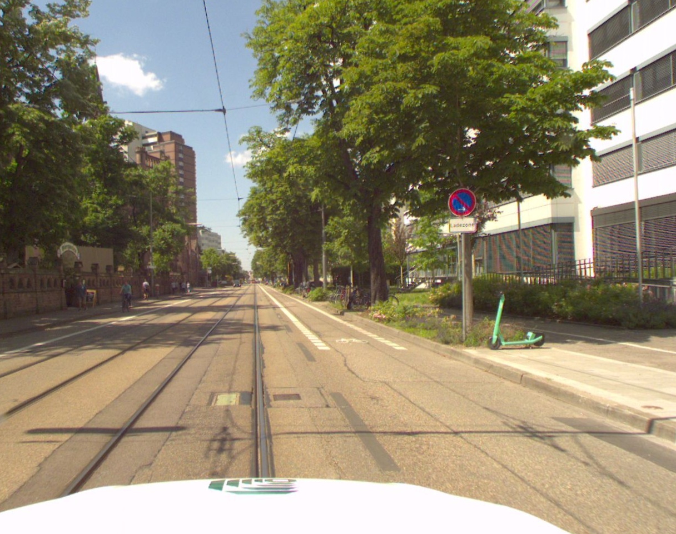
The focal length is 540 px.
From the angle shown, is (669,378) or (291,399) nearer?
(291,399)

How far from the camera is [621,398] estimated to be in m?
7.02

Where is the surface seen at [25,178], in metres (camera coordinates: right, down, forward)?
(-18.24, -5.14, 28.76)

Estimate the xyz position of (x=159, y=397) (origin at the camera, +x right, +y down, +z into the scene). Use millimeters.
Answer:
(-2446, 1740, 6943)

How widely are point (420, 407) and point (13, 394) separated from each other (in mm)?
5575

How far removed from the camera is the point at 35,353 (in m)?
11.7

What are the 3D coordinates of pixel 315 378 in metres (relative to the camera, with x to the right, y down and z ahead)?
(-0.42, 1.73, 8.47)

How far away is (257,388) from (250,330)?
8.99 meters

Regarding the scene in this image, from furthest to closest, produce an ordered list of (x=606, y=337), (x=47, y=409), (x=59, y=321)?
(x=59, y=321)
(x=606, y=337)
(x=47, y=409)

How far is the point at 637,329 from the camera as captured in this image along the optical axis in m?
14.4

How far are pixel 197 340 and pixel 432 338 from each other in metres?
5.98

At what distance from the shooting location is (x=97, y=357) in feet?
35.6

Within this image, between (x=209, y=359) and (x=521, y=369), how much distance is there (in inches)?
220

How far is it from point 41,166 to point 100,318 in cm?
875

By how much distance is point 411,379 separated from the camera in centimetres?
876

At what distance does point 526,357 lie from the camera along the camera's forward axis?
10566 mm

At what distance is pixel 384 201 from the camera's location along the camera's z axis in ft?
78.3

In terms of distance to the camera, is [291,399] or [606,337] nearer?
[291,399]

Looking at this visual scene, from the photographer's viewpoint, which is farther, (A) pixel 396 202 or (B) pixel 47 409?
(A) pixel 396 202

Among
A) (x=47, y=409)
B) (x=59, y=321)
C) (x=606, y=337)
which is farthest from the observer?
(x=59, y=321)

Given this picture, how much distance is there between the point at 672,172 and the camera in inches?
966

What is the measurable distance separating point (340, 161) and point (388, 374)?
15.6 metres

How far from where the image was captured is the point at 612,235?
28164 millimetres
